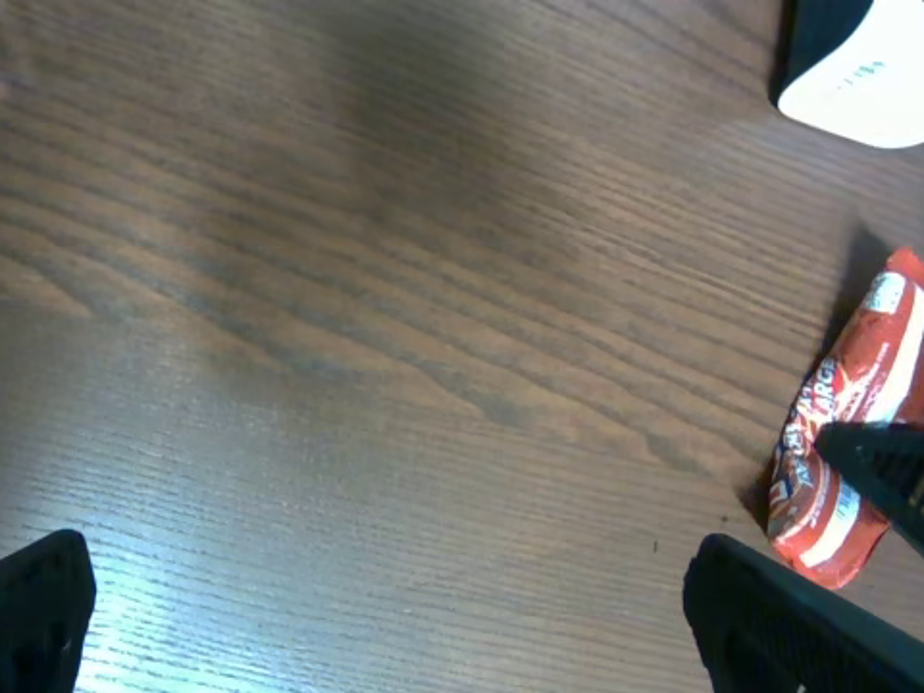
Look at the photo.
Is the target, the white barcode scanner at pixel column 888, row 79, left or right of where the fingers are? right
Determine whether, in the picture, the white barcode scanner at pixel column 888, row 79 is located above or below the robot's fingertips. above
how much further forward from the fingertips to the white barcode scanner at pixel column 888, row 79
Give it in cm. roughly 23.3 centimeters
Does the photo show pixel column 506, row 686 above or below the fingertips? below
